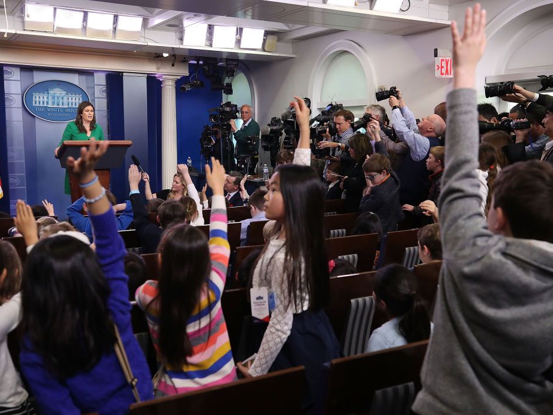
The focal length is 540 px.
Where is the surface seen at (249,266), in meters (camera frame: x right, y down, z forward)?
(-0.12, 0.26, 2.37)

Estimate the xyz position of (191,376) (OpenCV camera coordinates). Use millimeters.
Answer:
(-262, 520, 1658)

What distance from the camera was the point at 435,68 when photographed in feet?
21.0

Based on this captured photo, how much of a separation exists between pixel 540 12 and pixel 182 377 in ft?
18.2

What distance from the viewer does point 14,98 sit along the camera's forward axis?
8.49 meters

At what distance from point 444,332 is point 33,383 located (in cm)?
97

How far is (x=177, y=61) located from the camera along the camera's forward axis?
29.7 feet

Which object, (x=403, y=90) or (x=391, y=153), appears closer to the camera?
(x=391, y=153)

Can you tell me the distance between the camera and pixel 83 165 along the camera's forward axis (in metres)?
1.33

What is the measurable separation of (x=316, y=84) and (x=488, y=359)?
7.79 metres

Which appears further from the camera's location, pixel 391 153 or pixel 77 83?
pixel 77 83

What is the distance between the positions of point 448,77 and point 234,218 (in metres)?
3.20

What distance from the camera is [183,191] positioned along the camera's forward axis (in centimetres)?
491

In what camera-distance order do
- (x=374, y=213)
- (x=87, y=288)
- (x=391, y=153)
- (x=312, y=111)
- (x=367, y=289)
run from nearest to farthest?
1. (x=87, y=288)
2. (x=367, y=289)
3. (x=374, y=213)
4. (x=391, y=153)
5. (x=312, y=111)

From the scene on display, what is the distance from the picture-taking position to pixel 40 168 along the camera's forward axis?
350 inches

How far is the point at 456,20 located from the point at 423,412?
233 inches

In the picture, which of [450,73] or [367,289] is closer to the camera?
[367,289]

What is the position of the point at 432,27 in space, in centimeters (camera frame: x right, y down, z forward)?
(181, -210, 628)

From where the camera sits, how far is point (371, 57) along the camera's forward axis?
24.4 feet

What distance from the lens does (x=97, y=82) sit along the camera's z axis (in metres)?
9.10

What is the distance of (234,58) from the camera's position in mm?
8783

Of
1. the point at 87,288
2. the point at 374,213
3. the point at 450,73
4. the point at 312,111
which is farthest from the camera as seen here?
the point at 312,111

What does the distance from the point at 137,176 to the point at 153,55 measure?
6.15 m
